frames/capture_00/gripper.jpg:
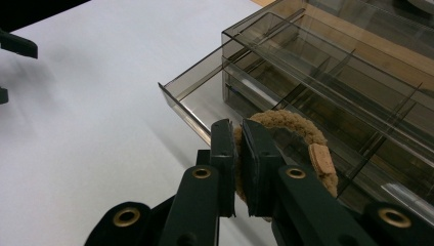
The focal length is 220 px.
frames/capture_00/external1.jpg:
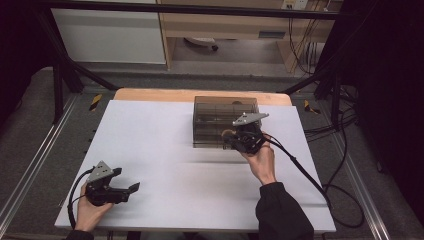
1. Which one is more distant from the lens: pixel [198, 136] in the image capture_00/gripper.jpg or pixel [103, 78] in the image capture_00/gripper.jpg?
Pixel [103, 78] in the image capture_00/gripper.jpg, it's more distant.
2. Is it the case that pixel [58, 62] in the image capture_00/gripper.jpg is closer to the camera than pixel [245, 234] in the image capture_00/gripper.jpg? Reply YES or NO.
NO.
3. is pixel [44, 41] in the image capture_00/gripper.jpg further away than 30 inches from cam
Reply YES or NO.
NO.
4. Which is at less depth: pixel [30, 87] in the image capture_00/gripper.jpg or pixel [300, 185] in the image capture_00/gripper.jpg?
I'd say pixel [300, 185] in the image capture_00/gripper.jpg.
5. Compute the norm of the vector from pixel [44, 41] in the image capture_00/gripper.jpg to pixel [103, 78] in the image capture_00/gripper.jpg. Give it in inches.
roughly 6.4 inches
